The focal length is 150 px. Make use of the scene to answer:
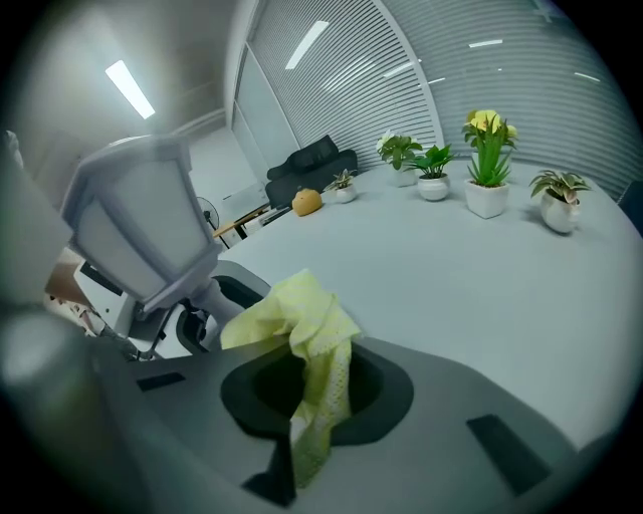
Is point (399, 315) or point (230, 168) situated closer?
point (399, 315)

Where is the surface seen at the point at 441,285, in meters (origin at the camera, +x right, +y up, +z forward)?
(0.115, -0.028, 0.119)

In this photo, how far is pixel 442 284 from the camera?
11.9cm

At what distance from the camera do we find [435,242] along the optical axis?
16.3 centimetres

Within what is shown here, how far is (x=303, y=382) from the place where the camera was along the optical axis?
0.294 ft

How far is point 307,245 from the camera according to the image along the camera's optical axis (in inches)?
11.68

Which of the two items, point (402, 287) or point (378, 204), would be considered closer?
point (402, 287)

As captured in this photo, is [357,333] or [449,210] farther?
[449,210]

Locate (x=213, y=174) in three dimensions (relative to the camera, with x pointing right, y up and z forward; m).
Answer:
(-2.281, 1.765, 2.647)

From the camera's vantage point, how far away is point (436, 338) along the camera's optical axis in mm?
88

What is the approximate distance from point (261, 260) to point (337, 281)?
216 millimetres

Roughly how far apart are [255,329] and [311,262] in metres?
0.153

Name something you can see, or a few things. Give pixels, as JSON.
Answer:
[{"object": "yellow cloth", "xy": [300, 326]}]

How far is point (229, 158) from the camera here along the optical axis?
2702mm

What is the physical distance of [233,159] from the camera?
2749mm

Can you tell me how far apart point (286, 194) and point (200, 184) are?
2.873 metres

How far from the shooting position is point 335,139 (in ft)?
2.917

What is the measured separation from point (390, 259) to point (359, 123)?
91.5 cm
